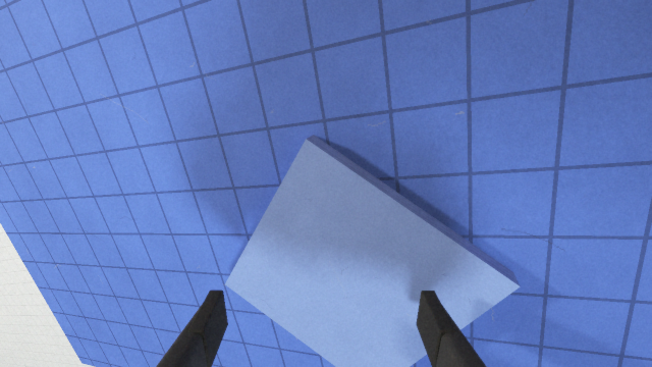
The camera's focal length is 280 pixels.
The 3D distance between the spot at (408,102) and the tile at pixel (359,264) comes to 76 millimeters.
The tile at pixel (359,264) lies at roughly 135 millimeters from the camera.
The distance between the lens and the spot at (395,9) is 103 millimeters.
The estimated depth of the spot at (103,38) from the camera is 146 millimeters.
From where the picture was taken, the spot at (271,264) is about 153 millimeters away.
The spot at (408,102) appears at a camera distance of 113 millimeters.
